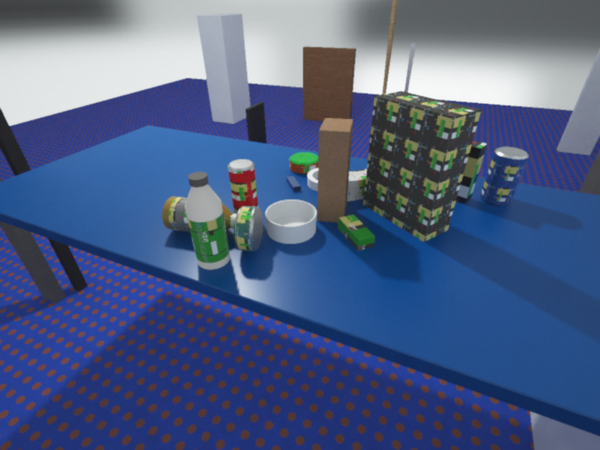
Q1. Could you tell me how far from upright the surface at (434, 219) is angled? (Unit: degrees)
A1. 1

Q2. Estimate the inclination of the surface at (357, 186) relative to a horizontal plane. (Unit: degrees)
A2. 90

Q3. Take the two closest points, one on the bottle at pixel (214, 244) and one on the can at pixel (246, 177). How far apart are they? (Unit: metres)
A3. 0.085

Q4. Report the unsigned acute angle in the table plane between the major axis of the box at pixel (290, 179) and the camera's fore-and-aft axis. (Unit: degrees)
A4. 17

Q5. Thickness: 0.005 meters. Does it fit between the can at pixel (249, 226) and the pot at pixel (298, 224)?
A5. Yep

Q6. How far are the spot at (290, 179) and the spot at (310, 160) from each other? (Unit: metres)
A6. 0.094

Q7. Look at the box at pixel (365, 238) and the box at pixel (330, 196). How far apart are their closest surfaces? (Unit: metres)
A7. 0.011

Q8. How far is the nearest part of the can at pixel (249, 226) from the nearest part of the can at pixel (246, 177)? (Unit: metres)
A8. 0.027

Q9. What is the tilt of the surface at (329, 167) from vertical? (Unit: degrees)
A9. 0

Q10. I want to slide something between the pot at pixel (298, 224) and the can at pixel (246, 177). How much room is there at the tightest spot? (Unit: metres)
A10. 0.026

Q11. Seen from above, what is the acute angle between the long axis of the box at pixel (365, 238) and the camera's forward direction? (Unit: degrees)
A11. 21

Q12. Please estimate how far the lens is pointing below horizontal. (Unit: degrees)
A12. 34

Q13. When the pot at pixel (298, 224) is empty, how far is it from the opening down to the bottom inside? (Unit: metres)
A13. 0.039

